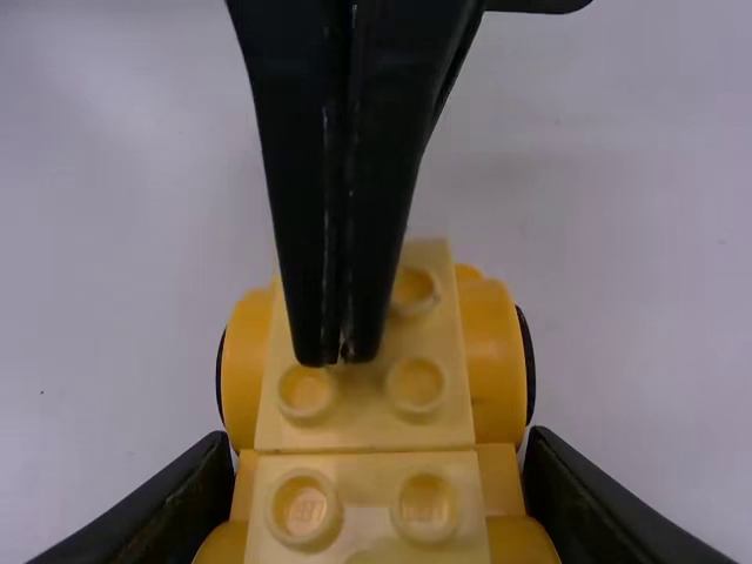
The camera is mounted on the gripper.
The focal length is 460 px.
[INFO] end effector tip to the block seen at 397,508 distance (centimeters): 3.5
